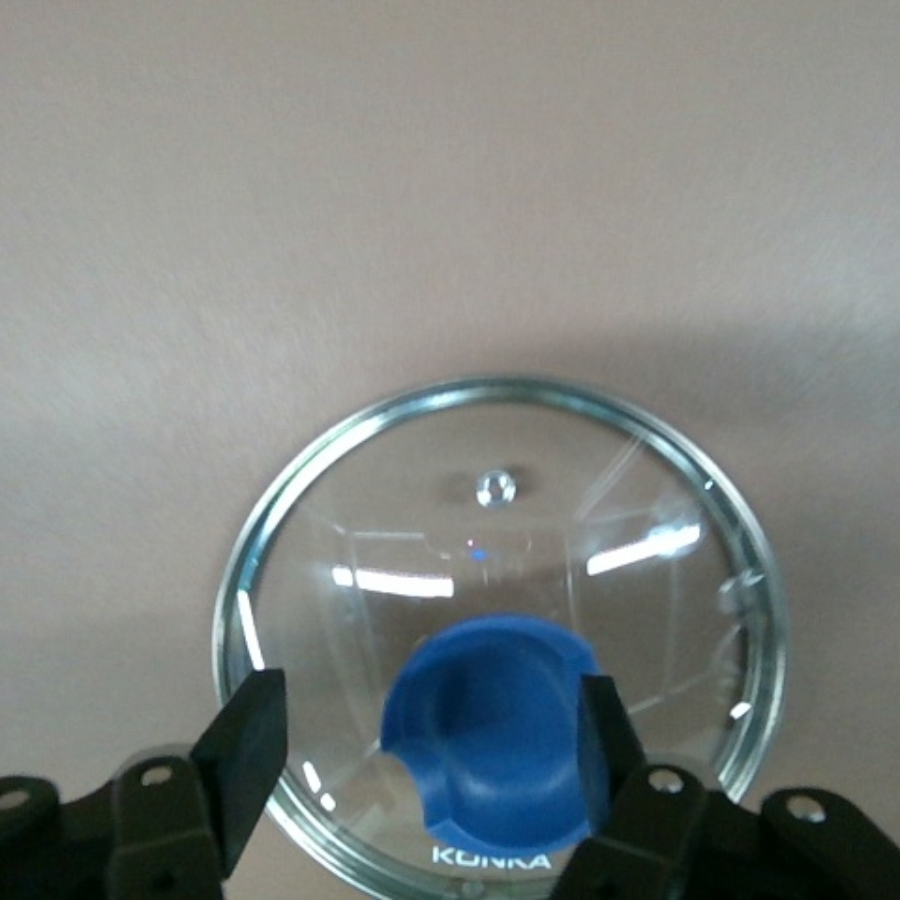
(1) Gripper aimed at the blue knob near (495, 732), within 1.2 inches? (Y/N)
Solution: Y
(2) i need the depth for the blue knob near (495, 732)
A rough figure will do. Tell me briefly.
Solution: Somewhere near 7 inches.
